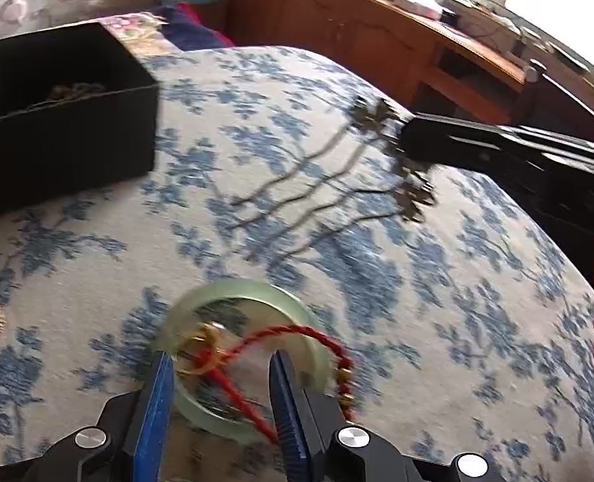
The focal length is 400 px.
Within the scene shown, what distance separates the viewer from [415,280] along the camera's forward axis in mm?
219

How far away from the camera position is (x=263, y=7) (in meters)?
1.564

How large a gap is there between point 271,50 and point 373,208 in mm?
258

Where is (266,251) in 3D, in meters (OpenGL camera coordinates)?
(-0.015, -0.005, -0.201)

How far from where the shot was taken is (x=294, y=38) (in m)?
1.526

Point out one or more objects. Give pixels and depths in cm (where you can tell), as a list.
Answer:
- open black box (41, 139): 15.4 cm
- pale green jade bangle (223, 292)
- gold ring (203, 341)
- ornament (378, 114): 17.0 cm
- red cord (274, 338)
- blue-flowered bedspread (450, 308): 21.2 cm

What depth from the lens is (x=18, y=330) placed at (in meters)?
0.131

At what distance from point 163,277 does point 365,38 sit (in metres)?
1.397

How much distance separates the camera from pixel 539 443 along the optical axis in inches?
6.55

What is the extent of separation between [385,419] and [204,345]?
83 mm

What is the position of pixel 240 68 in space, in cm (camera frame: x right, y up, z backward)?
(-4.8, 16.5, -35.4)

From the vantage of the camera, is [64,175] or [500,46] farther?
[500,46]

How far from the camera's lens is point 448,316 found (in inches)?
8.19

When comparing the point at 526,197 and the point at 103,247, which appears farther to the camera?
the point at 103,247

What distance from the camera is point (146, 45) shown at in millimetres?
1043

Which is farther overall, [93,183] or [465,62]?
[465,62]

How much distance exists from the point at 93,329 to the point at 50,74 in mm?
204

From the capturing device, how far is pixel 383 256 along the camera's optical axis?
224 millimetres
